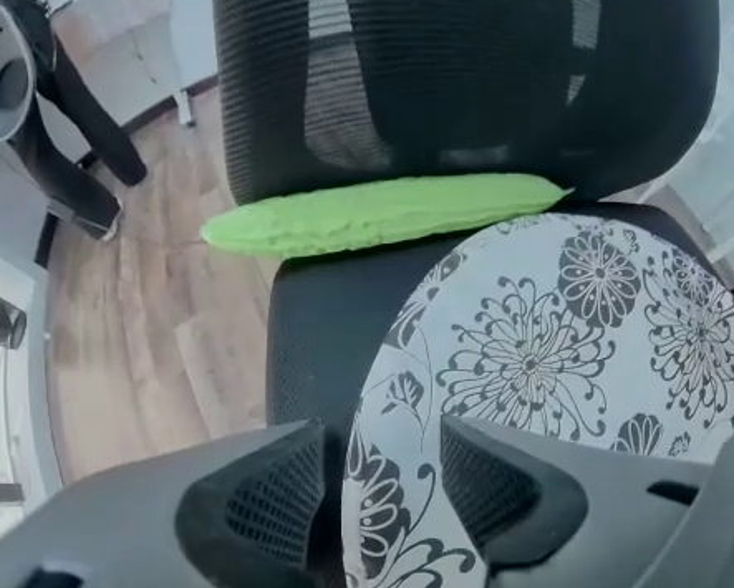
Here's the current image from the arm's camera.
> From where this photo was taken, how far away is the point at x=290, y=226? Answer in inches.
5.8 in
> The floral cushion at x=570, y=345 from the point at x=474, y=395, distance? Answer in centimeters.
7.4 cm
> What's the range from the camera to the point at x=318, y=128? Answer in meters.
0.124 m
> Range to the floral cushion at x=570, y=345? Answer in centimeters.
12.6 cm
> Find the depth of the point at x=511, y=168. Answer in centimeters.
18.4 cm
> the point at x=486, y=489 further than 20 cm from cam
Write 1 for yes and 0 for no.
0
